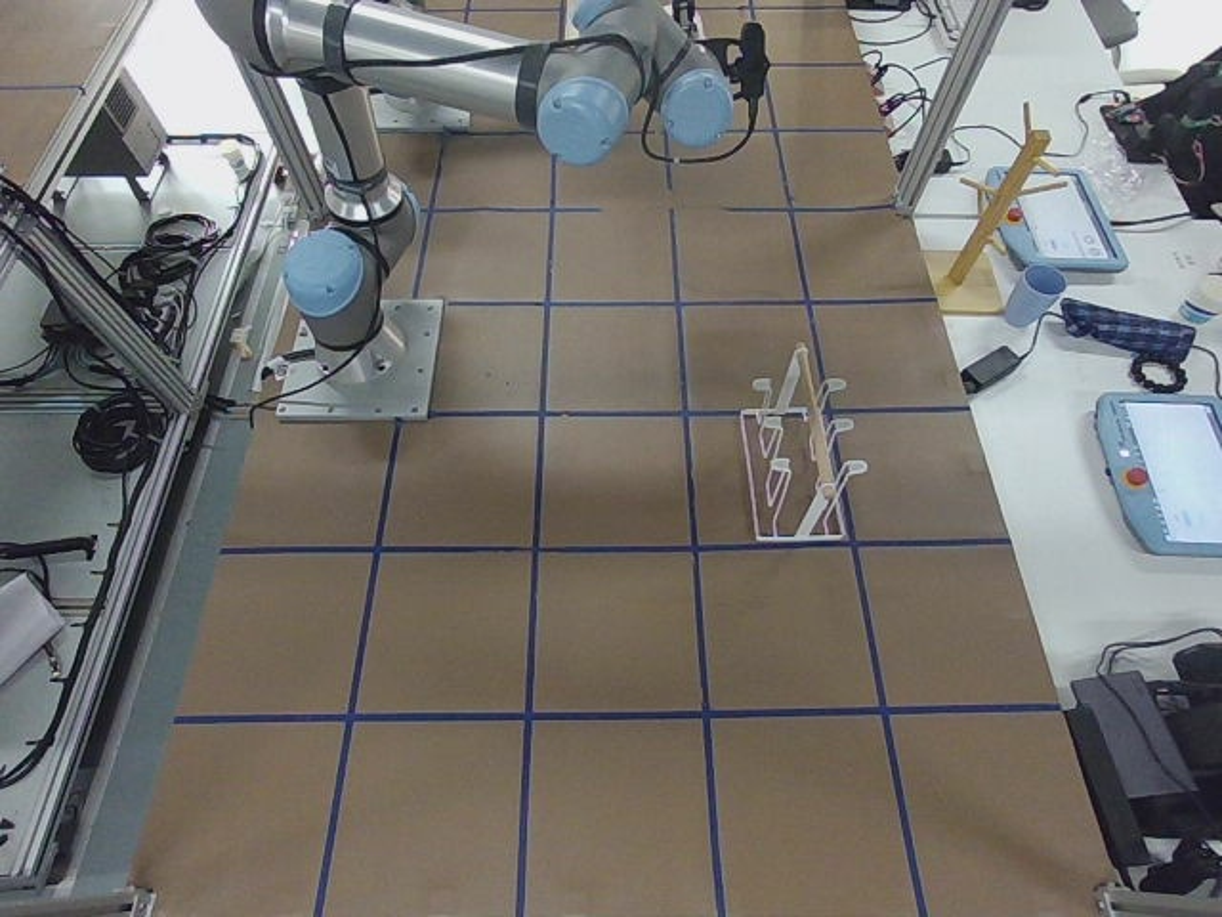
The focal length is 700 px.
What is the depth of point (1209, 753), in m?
0.886
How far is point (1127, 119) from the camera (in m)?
1.638
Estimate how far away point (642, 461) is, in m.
1.138
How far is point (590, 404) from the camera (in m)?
1.185
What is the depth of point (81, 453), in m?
1.866
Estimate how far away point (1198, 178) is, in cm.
166.3
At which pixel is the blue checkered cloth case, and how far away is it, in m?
(1119, 327), 1.306 m
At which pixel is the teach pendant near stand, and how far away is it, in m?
(1068, 228), 1.463 m
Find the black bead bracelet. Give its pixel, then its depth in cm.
(1137, 373), 130.6 cm
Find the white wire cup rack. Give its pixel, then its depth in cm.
(797, 476), 110.7 cm
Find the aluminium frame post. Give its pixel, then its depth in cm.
(978, 37), 110.1 cm
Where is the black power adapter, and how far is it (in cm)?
(993, 365), 129.0 cm
